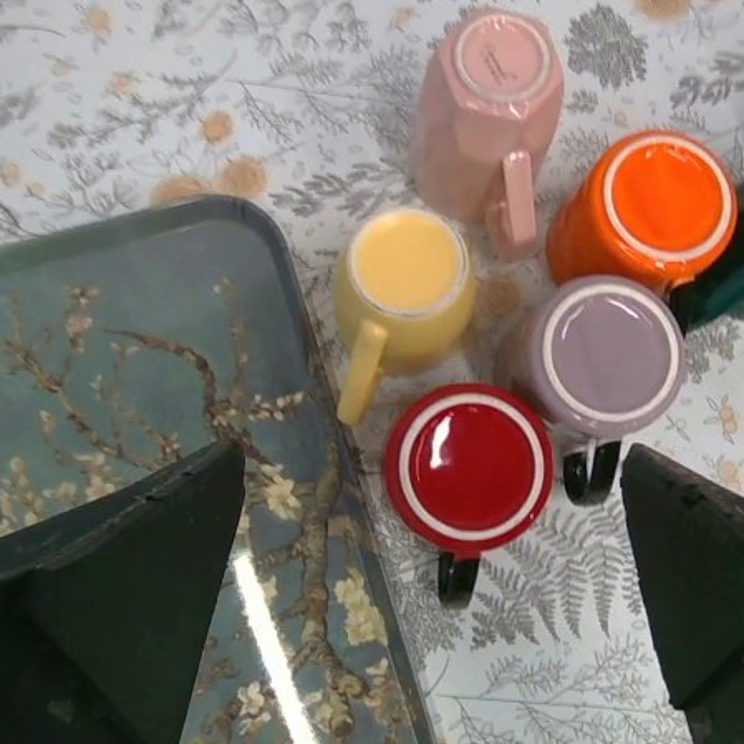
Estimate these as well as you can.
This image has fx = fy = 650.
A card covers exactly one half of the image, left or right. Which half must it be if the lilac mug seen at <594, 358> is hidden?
right
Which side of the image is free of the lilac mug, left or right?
left
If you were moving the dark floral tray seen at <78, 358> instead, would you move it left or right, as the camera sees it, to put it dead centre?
right
